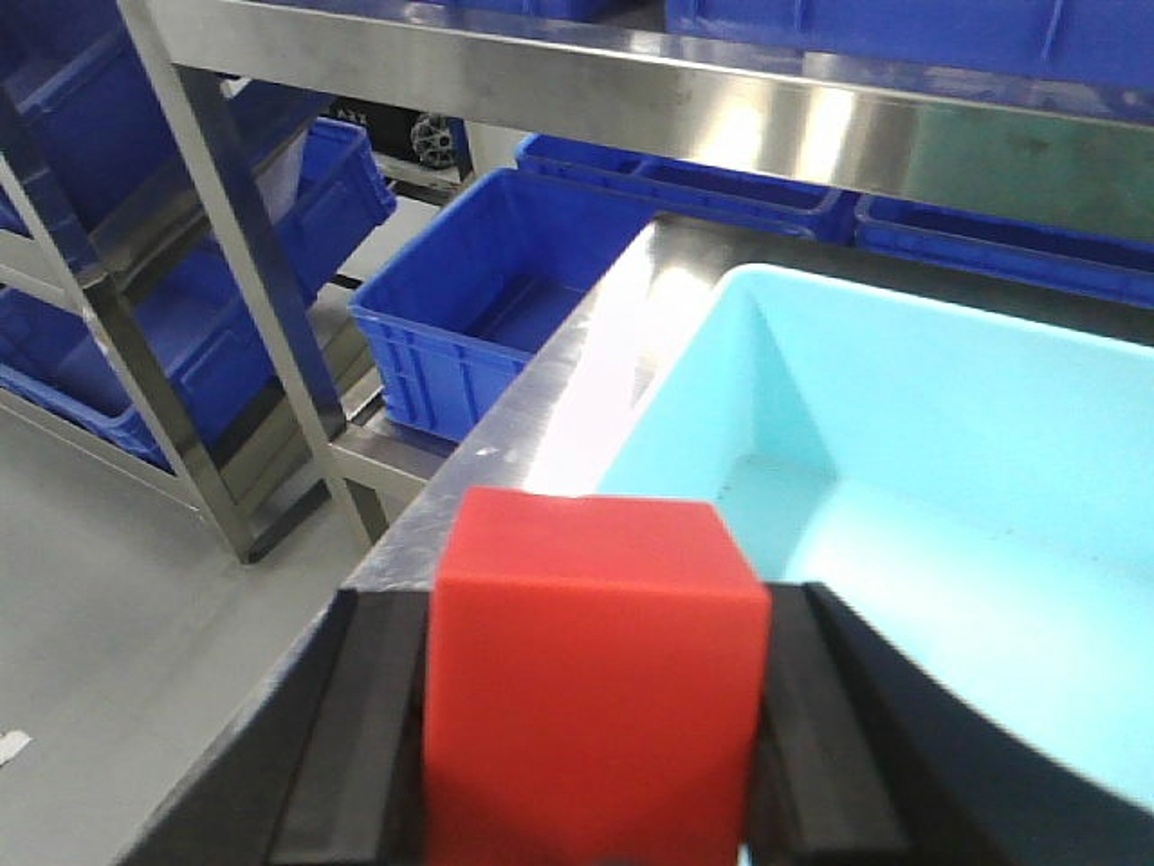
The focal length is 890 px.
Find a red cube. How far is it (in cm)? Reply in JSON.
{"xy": [590, 679], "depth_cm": 8.9}
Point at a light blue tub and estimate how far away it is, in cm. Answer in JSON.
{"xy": [936, 451], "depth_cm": 36.3}
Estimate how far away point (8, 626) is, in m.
1.34
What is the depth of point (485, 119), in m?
0.58
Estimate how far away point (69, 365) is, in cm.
146.8
